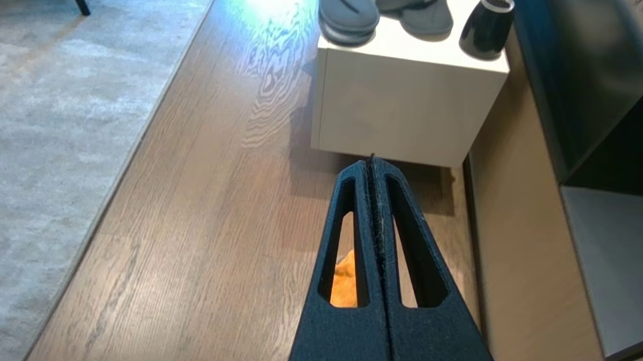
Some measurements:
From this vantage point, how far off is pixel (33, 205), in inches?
Approximately 40.0 inches.
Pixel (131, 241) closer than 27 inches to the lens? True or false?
False.
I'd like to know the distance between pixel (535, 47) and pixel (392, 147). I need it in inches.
Approximately 14.7 inches.
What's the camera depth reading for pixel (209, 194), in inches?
Approximately 42.4 inches.
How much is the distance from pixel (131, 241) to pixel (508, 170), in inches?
Approximately 34.0 inches.
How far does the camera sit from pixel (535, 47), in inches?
Approximately 33.1 inches.
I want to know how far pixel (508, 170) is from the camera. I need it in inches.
Approximately 34.2 inches.
